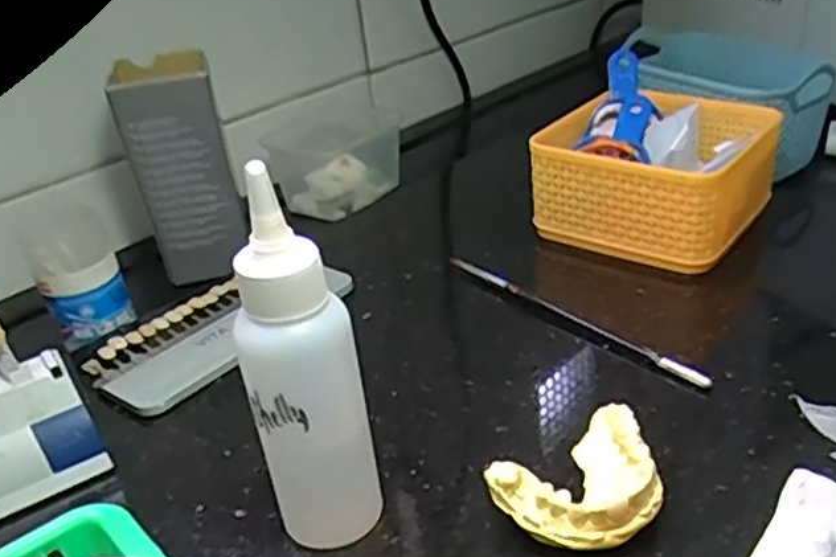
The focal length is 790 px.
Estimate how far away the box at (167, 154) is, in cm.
50.7
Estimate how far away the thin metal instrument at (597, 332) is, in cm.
44.1
